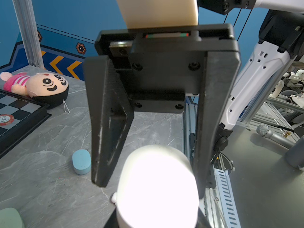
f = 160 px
**Question:** Approach-axis distance from fingertips to the light blue case at column 81, row 161, please. I need it in meters. Format: JSON
**Answer:** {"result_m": 0.245}

**Question:** Approach-axis distance from fingertips to the closed mint green case at column 5, row 227, please. I need it in meters. Format: JSON
**Answer:** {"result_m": 0.103}

**Question:** Which way should you move, and how far in each direction, so you point directly at the closed mint green case at column 5, row 227 (meters)? Format: JSON Use signs: + is right and up.
**Answer:** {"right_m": -0.247, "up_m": -0.176}

**Question:** Is it a move to the right to line the TCP up with the light blue case at column 81, row 161? Format: JSON
**Answer:** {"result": false}

